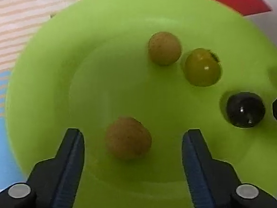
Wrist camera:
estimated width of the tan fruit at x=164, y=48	0.026 m.
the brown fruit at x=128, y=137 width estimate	0.028 m.
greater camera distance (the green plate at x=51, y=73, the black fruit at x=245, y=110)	The green plate.
